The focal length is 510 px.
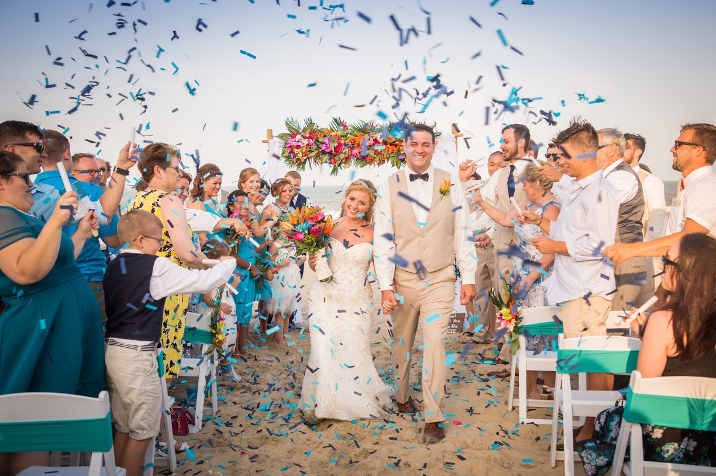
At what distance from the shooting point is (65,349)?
3.06 meters

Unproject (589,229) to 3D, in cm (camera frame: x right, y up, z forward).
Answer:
(189, 7, 414)

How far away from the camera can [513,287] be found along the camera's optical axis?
239 inches

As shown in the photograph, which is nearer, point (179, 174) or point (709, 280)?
point (709, 280)

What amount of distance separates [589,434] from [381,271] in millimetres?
2237

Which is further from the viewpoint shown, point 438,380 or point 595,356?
point 438,380

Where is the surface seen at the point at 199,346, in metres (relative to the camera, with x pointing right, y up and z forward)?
(-1.84, -1.26, 5.90)

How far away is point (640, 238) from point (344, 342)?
324 centimetres

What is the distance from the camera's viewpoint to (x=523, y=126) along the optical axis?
6.81 metres

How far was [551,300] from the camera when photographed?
14.8 feet

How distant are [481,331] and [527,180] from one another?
2.85 meters

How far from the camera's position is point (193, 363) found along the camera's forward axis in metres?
4.93

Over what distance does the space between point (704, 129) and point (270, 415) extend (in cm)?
473

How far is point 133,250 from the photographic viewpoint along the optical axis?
3.52m

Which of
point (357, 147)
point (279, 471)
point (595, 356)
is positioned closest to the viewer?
point (595, 356)

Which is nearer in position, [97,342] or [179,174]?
[97,342]

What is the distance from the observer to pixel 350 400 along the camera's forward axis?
16.3ft

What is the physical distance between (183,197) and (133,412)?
4.26 metres

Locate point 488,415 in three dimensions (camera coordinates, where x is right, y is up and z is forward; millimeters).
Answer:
(1306, -1776, 5066)

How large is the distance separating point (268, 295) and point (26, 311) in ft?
16.0

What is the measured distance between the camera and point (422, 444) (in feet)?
14.8

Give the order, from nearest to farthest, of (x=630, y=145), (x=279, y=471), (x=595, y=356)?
(x=595, y=356)
(x=279, y=471)
(x=630, y=145)

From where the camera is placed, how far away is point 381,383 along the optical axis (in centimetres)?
516
